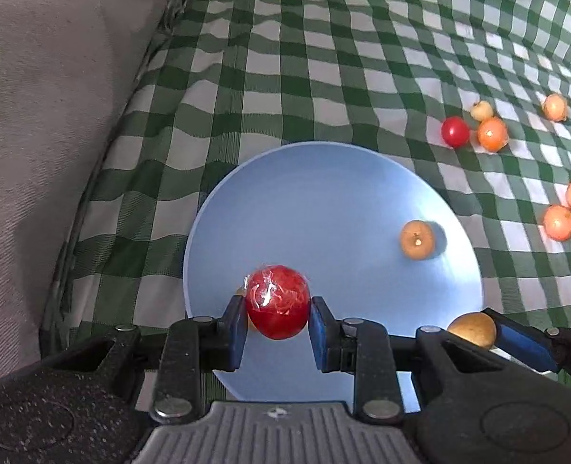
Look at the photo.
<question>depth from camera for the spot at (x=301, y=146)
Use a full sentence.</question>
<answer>The image puts the spot at (x=301, y=146) at a depth of 234mm.</answer>
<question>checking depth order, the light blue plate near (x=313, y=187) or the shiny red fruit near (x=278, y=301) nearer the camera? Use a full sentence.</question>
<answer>Looking at the light blue plate near (x=313, y=187) and the shiny red fruit near (x=278, y=301), what sits nearer the lens is the shiny red fruit.</answer>
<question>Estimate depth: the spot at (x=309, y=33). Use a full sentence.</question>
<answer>Seen from the camera, the spot at (x=309, y=33) lies at a depth of 337mm.</answer>
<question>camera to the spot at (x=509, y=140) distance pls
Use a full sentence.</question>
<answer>The distance between the lens and the spot at (x=509, y=140) is 327mm.</answer>
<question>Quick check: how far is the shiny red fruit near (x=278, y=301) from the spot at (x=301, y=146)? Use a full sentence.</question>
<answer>As the crow flies, the shiny red fruit near (x=278, y=301) to the spot at (x=301, y=146) is 132mm.</answer>
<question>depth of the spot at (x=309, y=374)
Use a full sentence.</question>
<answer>The estimated depth of the spot at (x=309, y=374) from the camera is 187mm.</answer>
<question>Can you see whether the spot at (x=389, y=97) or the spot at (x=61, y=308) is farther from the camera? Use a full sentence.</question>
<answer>From the camera's viewpoint, the farther of the spot at (x=389, y=97) and the spot at (x=61, y=308) is the spot at (x=389, y=97).</answer>
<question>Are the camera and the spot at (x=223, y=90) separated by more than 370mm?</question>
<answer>no</answer>
